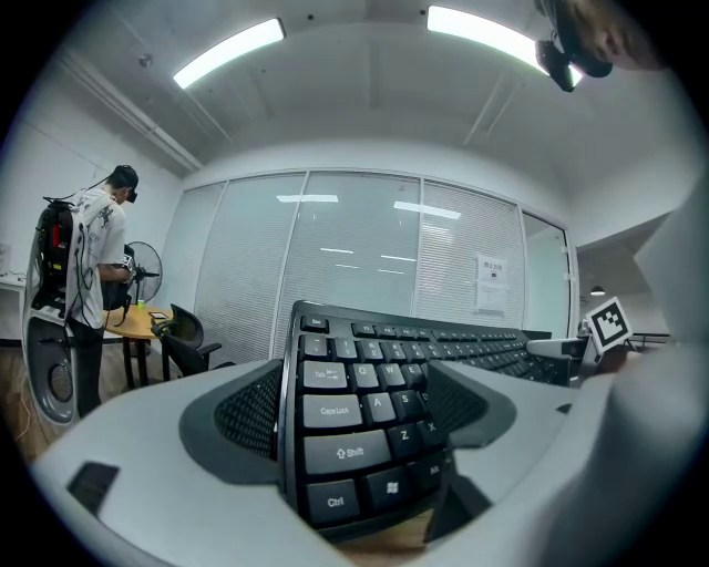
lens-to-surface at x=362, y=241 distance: 1.30 m
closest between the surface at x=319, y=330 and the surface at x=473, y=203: the surface at x=319, y=330
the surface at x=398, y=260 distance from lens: 1.26 m
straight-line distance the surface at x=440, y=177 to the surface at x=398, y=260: 0.91 m
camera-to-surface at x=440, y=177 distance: 1.29 m
